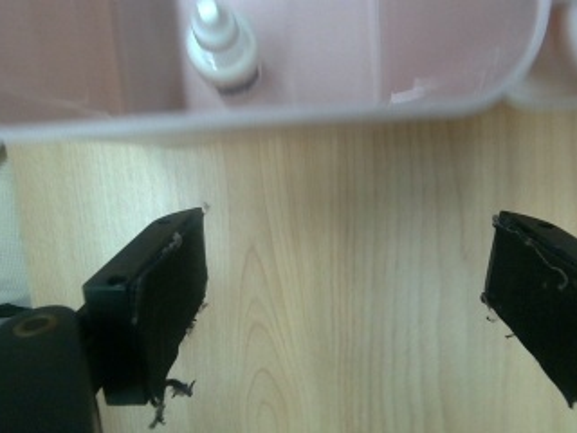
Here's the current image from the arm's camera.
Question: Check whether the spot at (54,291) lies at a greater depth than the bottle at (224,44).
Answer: Yes

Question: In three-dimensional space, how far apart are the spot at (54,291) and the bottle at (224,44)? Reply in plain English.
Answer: My estimate is 0.172 metres.

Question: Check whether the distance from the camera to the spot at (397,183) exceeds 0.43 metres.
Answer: No

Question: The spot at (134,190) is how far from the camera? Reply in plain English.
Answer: 0.222 metres or so.

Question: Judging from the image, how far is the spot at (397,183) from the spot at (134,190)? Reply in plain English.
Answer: Just about 0.150 metres.

